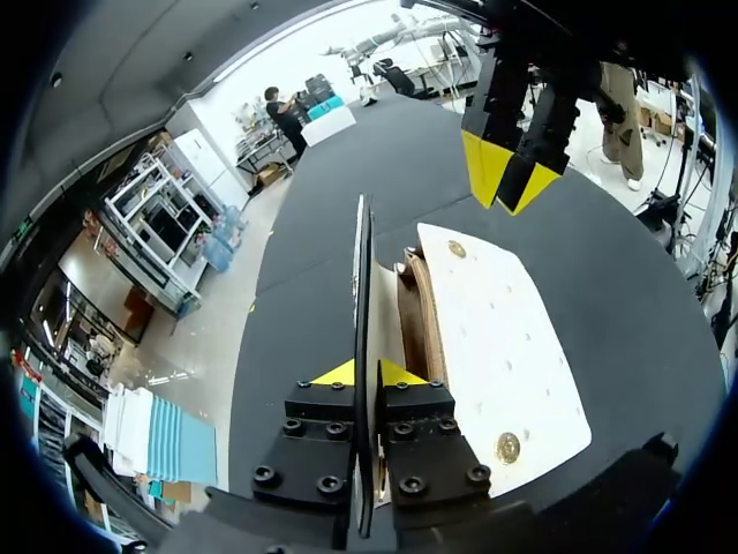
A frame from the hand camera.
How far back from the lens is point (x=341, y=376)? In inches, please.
3.8 inches
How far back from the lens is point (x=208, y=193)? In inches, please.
131.2 inches
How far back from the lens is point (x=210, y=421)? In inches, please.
51.5 inches
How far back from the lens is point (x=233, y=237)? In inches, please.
125.9 inches
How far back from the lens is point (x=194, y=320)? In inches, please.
95.1 inches
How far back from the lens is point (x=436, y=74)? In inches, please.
136.3 inches
